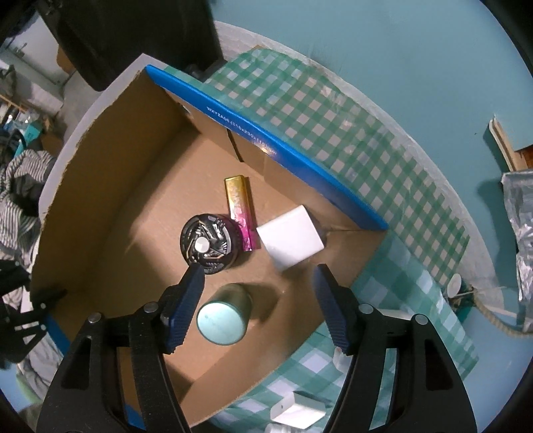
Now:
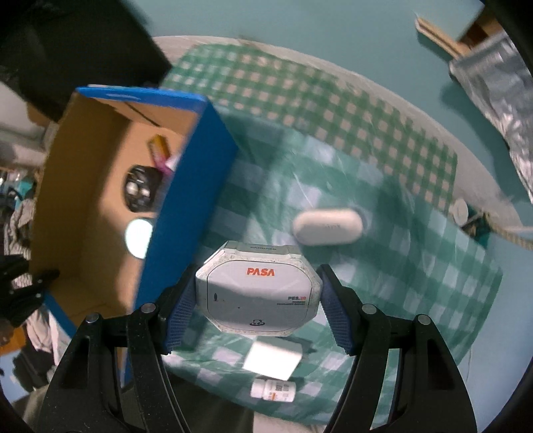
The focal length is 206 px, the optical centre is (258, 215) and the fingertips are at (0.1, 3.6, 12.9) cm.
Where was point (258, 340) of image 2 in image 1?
[285, 397]
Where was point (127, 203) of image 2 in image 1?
[183, 251]
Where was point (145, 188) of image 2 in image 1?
[220, 250]
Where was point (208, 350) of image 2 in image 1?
[238, 401]
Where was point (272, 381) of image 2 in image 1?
[287, 427]
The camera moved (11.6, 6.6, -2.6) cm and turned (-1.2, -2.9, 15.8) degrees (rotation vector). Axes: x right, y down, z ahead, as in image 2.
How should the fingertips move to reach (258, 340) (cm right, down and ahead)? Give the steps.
Same point in image 1: (285, 397)
Lens distortion: too large to triangulate
Estimated depth ≈ 19.8 cm
Right of the camera ≈ 0.0 cm
Down from the camera ≈ 13.9 cm
Offset = (right, down, depth) - fingertips = (0.0, 13.9, 19.8) - (0.1, 3.6, 12.9) = (-0.1, 10.3, 6.9) cm
Is that point where the fingertips would close? no
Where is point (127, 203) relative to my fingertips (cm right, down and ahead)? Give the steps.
Same point in image 1: (183, 251)
Lens distortion: too large to triangulate
Estimated depth ≈ 21.7 cm
Right of the camera ≈ -16.2 cm
Down from the camera ≈ -1.6 cm
Offset = (right, down, depth) - fingertips = (-16.2, -1.6, 21.7) - (0.1, 3.6, 12.9) = (-16.3, -5.2, 8.8) cm
Is that point where the fingertips would close? no
